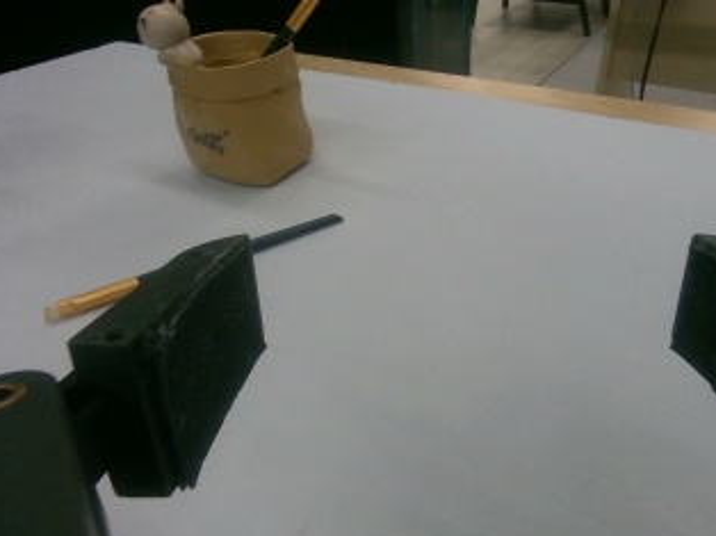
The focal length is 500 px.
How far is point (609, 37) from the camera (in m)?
1.442
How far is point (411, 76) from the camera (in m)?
0.542
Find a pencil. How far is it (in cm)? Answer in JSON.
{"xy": [267, 240], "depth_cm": 26.9}
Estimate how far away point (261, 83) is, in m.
0.284
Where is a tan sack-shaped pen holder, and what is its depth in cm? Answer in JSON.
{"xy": [240, 115], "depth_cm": 29.0}
